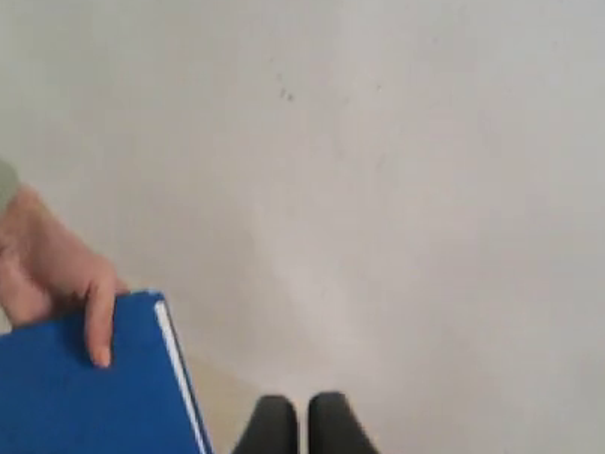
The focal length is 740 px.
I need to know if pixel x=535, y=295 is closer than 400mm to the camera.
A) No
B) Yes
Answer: A
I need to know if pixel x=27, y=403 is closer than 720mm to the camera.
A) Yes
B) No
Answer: A
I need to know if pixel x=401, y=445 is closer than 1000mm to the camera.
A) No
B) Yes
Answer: B
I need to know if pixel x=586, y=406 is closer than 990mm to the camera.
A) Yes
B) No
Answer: A
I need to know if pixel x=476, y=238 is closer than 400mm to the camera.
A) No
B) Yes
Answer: A
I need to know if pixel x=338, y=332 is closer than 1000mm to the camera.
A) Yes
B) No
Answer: A
